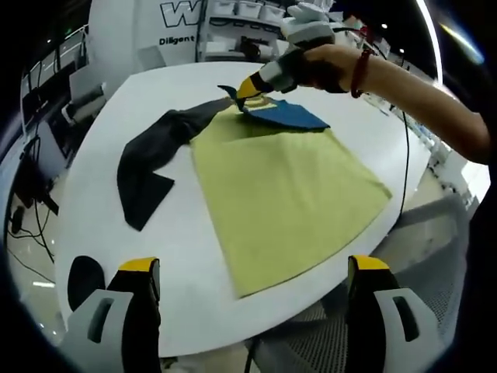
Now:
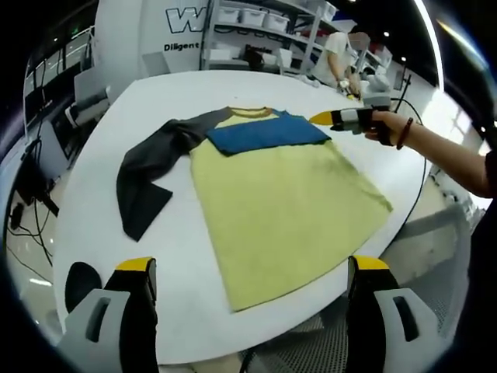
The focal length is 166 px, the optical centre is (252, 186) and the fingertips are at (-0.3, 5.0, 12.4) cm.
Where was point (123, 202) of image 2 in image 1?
[124, 193]
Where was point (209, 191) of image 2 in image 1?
[211, 178]
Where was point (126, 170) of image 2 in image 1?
[127, 162]
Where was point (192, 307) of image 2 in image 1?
[196, 297]
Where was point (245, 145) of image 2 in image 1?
[245, 133]
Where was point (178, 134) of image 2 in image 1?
[177, 124]
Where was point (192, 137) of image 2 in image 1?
[191, 127]
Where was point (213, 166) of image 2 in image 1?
[215, 155]
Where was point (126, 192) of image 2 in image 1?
[127, 183]
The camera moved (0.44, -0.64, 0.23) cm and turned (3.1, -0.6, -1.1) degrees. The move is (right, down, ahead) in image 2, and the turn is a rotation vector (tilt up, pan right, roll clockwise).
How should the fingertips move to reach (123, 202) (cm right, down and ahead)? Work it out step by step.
Same point in image 1: (124, 193)
Lens distortion: too large to triangulate
Depth by eye ≈ 18.9 cm
Right of the camera ≈ -19.0 cm
Down from the camera ≈ 2.3 cm
From the fingertips = (right, down, depth) - fingertips = (-19.0, 2.3, 18.9) - (-0.3, 5.0, 12.4) = (-18.7, -2.7, 6.5) cm
Between the fingers? no
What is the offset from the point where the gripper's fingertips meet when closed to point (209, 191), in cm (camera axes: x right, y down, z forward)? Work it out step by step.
Same point in image 1: (211, 178)
Lens distortion: small
With the camera's turn undone = (211, 178) rotated by (-3.1, 0.6, 1.1) degrees = (213, 186)
Shift in y = 186 - 191 = -5 px, too small to triangulate
Depth by eye ≈ 23.6 cm
Right of the camera ≈ -6.3 cm
Down from the camera ≈ 0.7 cm
From the fingertips = (right, down, depth) - fingertips = (-6.3, 0.7, 23.6) - (-0.3, 5.0, 12.4) = (-6.0, -4.3, 11.2) cm
Between the fingers? no
